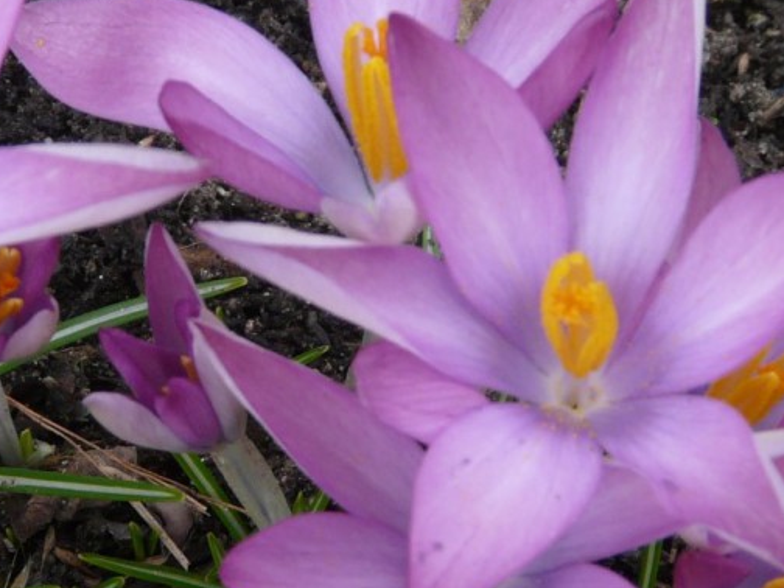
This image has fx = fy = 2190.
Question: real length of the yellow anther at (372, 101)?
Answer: Around 1.4 centimeters

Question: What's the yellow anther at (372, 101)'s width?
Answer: Around 0.4 centimeters

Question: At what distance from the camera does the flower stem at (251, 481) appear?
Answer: Around 19.9 centimeters

